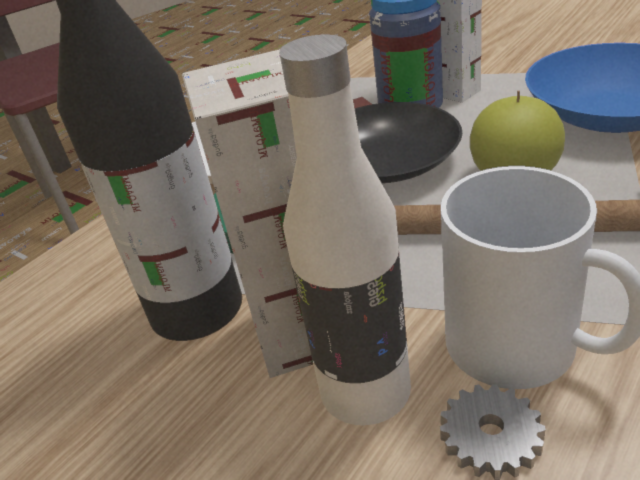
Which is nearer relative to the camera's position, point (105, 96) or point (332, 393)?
point (105, 96)

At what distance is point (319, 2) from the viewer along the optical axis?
344.3 centimetres

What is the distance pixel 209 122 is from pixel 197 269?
150 mm

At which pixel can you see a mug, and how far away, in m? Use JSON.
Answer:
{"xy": [523, 289], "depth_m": 0.346}

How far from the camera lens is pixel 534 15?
904 millimetres

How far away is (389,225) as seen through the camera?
1.046ft

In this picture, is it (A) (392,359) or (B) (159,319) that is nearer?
(A) (392,359)

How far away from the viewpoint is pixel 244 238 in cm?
36.2

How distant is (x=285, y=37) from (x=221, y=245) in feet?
9.18

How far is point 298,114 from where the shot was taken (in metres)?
0.29

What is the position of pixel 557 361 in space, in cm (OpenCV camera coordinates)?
(14.6, 7.5, 38.8)

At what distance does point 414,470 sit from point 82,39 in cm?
30.9

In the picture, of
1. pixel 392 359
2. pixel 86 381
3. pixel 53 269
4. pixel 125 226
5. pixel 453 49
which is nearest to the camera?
pixel 392 359

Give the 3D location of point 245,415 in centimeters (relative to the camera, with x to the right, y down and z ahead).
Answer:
(-4.9, 11.5, 41.2)

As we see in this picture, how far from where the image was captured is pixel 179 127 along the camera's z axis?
39.4 centimetres

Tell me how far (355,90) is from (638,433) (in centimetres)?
53.8

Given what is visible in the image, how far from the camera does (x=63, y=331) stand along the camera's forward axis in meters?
0.50

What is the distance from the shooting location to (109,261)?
572 millimetres

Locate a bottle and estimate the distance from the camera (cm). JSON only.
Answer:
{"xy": [342, 242], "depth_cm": 30.8}
